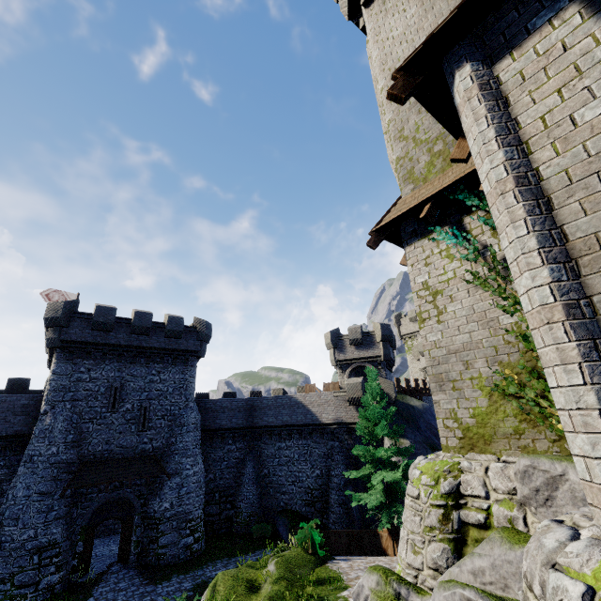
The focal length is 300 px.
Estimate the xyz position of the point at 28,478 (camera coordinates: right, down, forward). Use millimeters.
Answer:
(-16002, 10474, 17688)

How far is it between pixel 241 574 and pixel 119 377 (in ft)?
52.9

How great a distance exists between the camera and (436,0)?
882 centimetres

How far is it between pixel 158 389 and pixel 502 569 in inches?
962

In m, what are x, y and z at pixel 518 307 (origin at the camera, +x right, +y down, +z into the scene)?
(4.20, 0.14, 5.78)

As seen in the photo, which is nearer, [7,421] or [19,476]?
[19,476]

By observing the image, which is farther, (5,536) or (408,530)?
(5,536)

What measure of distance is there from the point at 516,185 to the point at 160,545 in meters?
27.1

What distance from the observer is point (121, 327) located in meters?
23.2

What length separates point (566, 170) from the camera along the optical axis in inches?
121

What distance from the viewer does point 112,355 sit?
22656 mm

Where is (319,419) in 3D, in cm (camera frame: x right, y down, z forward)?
(167, 1028, 2602)

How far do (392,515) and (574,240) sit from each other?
18.1 m

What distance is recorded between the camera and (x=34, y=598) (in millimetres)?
16016

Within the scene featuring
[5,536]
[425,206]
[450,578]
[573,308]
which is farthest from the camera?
[5,536]

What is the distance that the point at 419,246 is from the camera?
777 cm

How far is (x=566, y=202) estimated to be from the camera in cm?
304

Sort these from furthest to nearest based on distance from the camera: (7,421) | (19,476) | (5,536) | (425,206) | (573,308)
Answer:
(7,421)
(19,476)
(5,536)
(425,206)
(573,308)

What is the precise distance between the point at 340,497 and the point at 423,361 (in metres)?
24.2

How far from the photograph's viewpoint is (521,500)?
483cm

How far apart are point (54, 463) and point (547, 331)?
83.4 ft

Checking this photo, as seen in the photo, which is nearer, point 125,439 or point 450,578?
point 450,578

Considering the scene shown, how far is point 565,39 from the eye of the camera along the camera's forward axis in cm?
330
